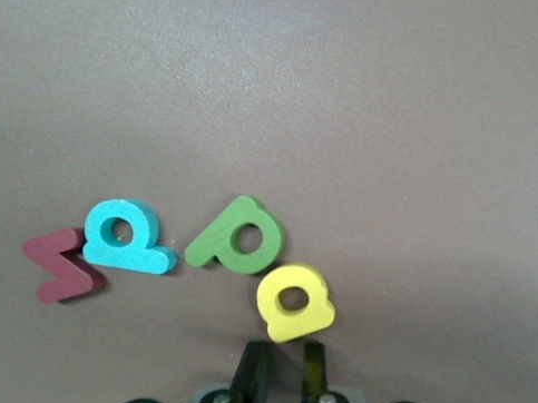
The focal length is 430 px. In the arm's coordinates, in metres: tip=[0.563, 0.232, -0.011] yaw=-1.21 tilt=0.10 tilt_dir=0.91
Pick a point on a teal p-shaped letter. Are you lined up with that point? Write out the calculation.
Teal p-shaped letter: pixel (139, 255)
Spot straight below the gripper: (286, 370)
Offset right in the image ≈ -0.050 m
Offset up in the image ≈ 0.046 m
Image right, in the arm's axes = (cos(yaw), sin(yaw)) = (cos(-1.21), sin(-1.21)) = (0.353, -0.936)
Image up, in the arm's axes = (-sin(yaw), cos(yaw)) = (0.936, 0.353)
Move = offset right * image right + offset up * image up = -0.050 * (0.353, -0.936) + 0.046 * (0.936, 0.353) = (0.025, 0.063) m
Target = tip + move = (0.563, 0.232) + (0.025, 0.063) = (0.588, 0.295) m
Distance to move = sqrt(0.025^2 + 0.063^2) = 0.068 m
Lined up (within 0.02 m)? 0.068 >= 0.02, so no
